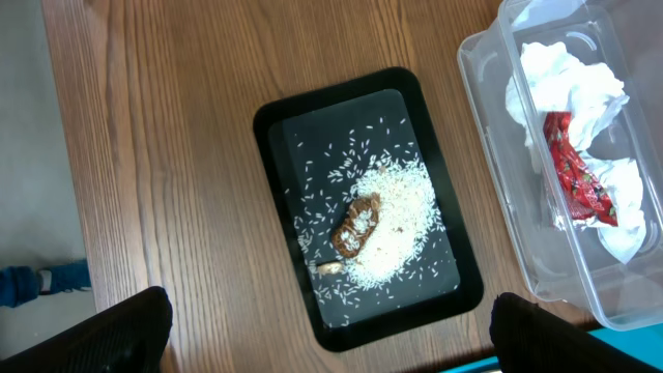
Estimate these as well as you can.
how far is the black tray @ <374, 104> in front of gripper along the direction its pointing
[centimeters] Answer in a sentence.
The forward distance from the fingertips along the approach axis to the black tray @ <374, 104> is 33.1 centimeters.
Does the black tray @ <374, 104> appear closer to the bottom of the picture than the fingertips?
No.
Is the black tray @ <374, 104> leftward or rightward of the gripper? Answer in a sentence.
In this image, the black tray @ <374, 104> sits on the gripper's right.
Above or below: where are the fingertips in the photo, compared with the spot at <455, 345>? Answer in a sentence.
In the photo, the fingertips are above the spot at <455, 345>.
